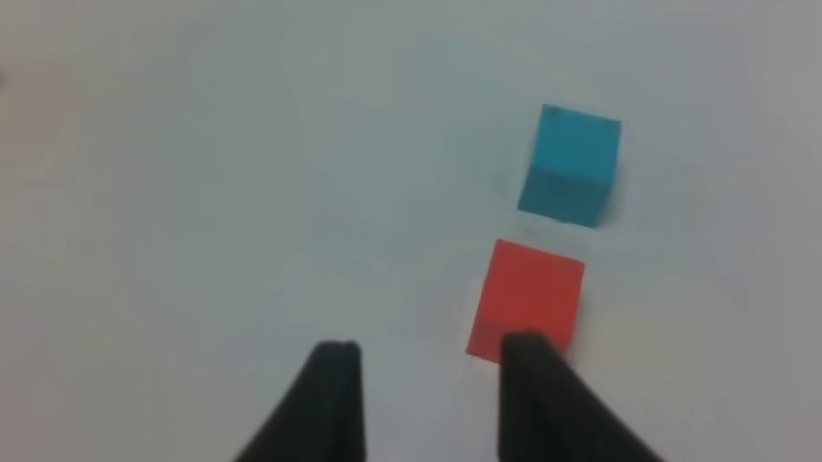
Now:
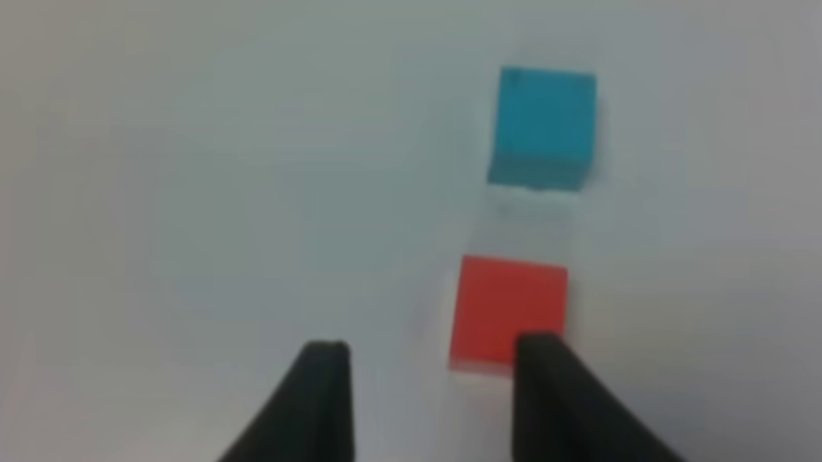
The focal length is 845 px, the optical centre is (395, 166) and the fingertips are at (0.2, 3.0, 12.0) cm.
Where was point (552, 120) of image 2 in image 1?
[582, 150]
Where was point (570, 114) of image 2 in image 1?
[598, 148]
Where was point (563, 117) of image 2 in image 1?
[592, 149]
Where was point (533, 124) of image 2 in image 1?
[565, 151]
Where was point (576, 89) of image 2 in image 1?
[604, 130]
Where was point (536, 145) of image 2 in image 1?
[566, 167]
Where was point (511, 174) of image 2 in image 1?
[540, 202]
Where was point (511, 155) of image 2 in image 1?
[543, 174]
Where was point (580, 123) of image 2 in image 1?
[605, 155]
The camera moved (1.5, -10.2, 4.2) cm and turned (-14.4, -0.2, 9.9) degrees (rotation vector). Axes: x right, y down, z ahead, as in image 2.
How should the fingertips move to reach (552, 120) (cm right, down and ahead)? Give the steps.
In image 1: (582, 150)
Lens distortion: small
Without the rotation = (582, 150) rotated by (14.4, 0.2, -9.9) degrees = (568, -101)
Shift in y = -101 - 120 = -221 px
Pixels from centre = -101 - 166 = -267 px
Depth = (focal length · move down - pixels from centre · move ahead) / shift = (845 · (-10.2) - (-267) · 4.2) / (-221) = (-8619 - (-1121.4)) / (-221) = -7497.6 / (-221) = 33.9 cm
Right of the camera = (x - centre x) · depth / focal length = (552 - 395) · 33.9 / 845 = 6.3 cm
Down from the camera = (y - centre y) · depth / focal length = (120 - 166) · 33.9 / 845 = -1.8 cm
Offset = (right, down, depth) - fingertips = (6.3, -1.8, 33.9) - (0.2, 3.0, 12.0) = (6.1, -4.8, 21.9) cm
Between the fingers? no
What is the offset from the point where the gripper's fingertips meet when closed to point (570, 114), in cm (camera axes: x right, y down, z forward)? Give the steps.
In image 1: (598, 148)
Lens distortion: small
Without the rotation = (598, 148) rotated by (14.4, 0.2, -9.9) degrees = (585, -107)
Shift in y = -107 - 114 = -221 px
Pixels from centre = -107 - 166 = -273 px
Depth = (focal length · move down - pixels from centre · move ahead) / shift = (845 · (-10.2) - (-273) · 4.2) / (-221) = (-8619 - (-1146.6)) / (-221) = -7472.4 / (-221) = 33.8 cm
Right of the camera = (x - centre x) · depth / focal length = (570 - 395) · 33.8 / 845 = 7.0 cm
Down from the camera = (y - centre y) · depth / focal length = (114 - 166) · 33.8 / 845 = -2.1 cm
Offset = (right, down, depth) - fingertips = (7.0, -2.1, 33.8) - (0.2, 3.0, 12.0) = (6.8, -5.1, 21.8) cm
Between the fingers? no
